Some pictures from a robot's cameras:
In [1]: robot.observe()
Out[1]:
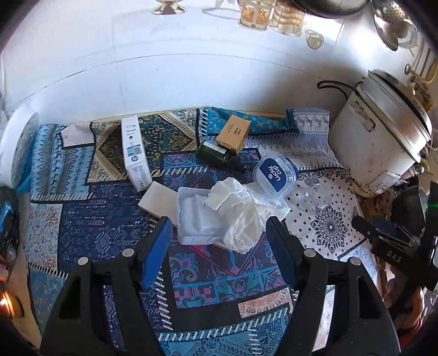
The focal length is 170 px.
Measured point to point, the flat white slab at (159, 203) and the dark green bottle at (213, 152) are 12.2 cm apart.
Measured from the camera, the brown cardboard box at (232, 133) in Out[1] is 28.5 cm away.
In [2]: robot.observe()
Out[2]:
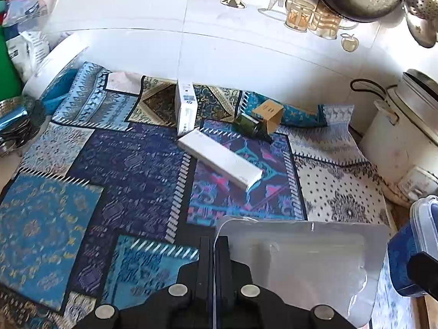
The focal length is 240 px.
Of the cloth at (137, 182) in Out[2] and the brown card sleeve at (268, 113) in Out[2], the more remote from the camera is the brown card sleeve.
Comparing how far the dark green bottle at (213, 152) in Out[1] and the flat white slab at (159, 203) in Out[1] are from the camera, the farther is the dark green bottle.
